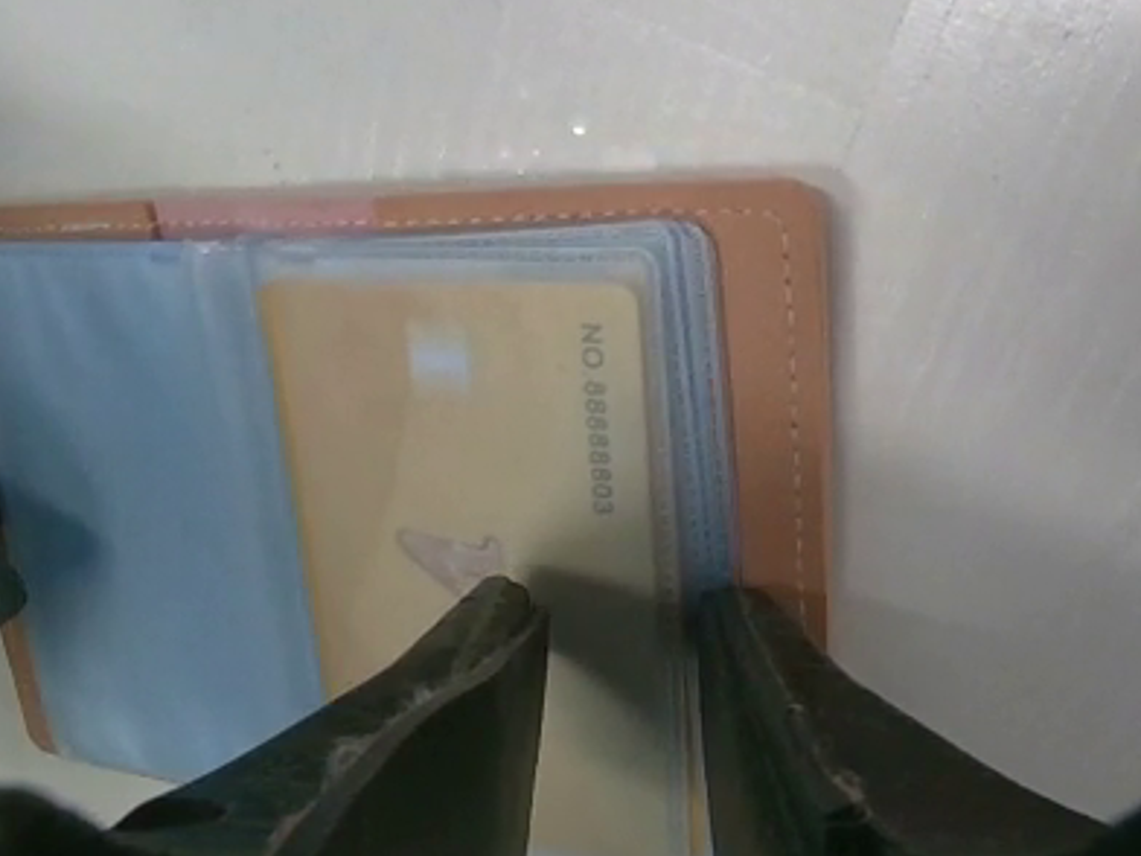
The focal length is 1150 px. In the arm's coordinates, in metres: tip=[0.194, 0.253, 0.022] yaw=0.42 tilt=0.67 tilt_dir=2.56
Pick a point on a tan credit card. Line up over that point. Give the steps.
Tan credit card: at (461, 420)
Where the gripper would land: (632, 593)
Error right in the picture ≈ -0.026 m
Error up in the picture ≈ 0.021 m
Picture right, in the arm's axes = (cos(yaw), sin(yaw)) = (cos(0.42), sin(0.42)) = (0.913, 0.408)
Picture up, in the arm's axes = (-sin(yaw), cos(yaw)) = (-0.408, 0.913)
Move = error right · picture right + error up · picture up = -0.026 · (0.913, 0.408) + 0.021 · (-0.408, 0.913) = (-0.032, 0.009) m
Goal = tip + move = (0.194, 0.253) + (-0.032, 0.009) = (0.162, 0.262) m
Length of the move = √((-0.032)² + 0.009²) = 0.033 m
Lined up already (within 0.02 m)? 0.033 ≥ 0.02, so no
